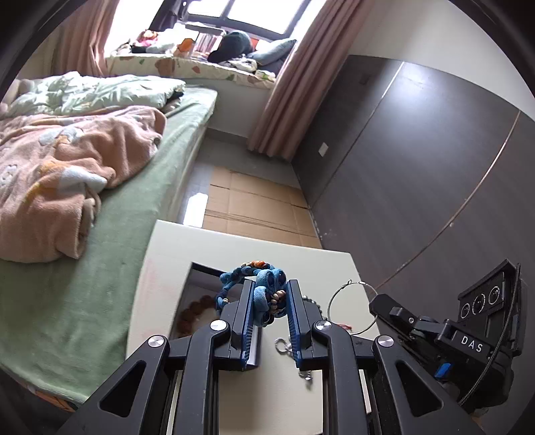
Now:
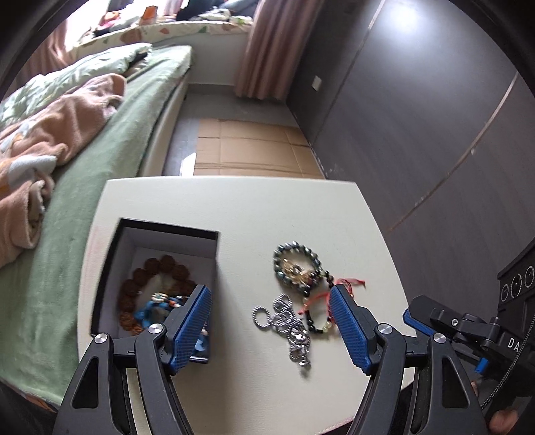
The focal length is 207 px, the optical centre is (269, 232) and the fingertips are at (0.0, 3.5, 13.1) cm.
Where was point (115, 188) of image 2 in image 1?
[164, 229]
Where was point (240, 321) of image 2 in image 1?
[266, 346]
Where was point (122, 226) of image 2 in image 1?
[191, 268]
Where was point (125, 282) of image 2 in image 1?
[184, 310]
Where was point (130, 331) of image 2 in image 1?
[186, 336]
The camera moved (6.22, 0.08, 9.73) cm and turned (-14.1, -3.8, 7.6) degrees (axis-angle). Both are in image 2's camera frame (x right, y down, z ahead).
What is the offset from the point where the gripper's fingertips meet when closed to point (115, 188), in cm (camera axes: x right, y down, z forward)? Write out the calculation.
In image 1: (164, 229)
Lens distortion: too large to triangulate
Estimated depth ≈ 23.6 cm
Right of the camera ≈ -22.6 cm
Down from the camera ≈ -6.4 cm
Offset = (right, down, depth) - fingertips = (-22.6, -6.4, 23.6) - (0.0, 3.5, 13.1) = (-22.6, -9.9, 10.5) cm
Between the fingers? no
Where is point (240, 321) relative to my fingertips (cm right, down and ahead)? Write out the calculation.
In image 1: (266, 346)
Lens distortion: too large to triangulate
Estimated depth ≈ 19.9 cm
Right of the camera ≈ -2.9 cm
Down from the camera ≈ 9.2 cm
Offset = (right, down, depth) - fingertips = (-2.9, 9.2, 19.9) - (0.0, 3.5, 13.1) = (-2.9, 5.7, 6.8) cm
Between the fingers? no
